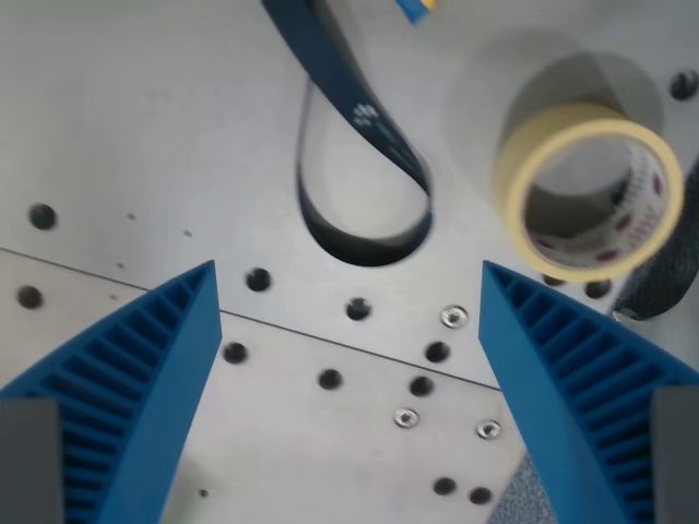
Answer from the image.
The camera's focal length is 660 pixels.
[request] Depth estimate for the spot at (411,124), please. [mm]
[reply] Roughly 405mm.
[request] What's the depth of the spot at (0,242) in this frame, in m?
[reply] Roughly 0.437m.
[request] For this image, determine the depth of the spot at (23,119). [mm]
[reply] I'd estimate 402mm.
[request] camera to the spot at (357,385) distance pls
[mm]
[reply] About 488mm.
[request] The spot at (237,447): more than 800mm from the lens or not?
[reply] No
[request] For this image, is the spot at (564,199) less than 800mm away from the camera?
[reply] Yes
